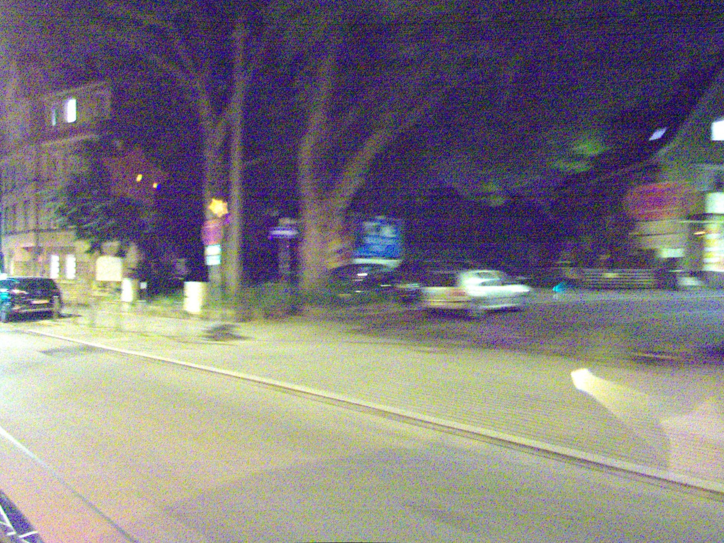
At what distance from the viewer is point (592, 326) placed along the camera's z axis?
11.4 meters

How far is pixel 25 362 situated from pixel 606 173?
99.9 ft

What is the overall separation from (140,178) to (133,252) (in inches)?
263

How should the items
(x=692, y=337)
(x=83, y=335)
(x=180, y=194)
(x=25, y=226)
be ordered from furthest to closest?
(x=25, y=226), (x=180, y=194), (x=83, y=335), (x=692, y=337)

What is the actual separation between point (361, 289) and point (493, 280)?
13.5ft

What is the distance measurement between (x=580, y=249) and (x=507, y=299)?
71.2 ft

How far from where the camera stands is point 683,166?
24.3 m

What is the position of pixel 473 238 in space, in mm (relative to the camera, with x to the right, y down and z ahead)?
(8097, -2352, 32886)

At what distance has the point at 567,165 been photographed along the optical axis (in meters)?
18.4

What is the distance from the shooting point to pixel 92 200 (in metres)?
20.1

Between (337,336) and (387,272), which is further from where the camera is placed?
(387,272)

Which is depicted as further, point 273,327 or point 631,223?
point 631,223

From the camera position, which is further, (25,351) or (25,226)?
(25,226)

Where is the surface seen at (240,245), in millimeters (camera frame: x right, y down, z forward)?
(-4053, -840, 14999)

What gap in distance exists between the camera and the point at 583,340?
9665 mm

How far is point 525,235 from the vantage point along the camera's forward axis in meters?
41.3

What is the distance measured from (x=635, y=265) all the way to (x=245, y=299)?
22830 millimetres

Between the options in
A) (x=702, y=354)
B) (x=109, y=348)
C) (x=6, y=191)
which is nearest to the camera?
(x=702, y=354)

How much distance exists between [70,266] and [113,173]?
40.6ft

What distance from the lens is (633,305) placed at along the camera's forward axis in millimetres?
15571

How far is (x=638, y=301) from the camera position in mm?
17166

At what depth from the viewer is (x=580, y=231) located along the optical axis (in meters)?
32.2

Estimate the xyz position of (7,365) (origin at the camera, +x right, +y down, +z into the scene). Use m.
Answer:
(-6.27, 1.63, 7.82)
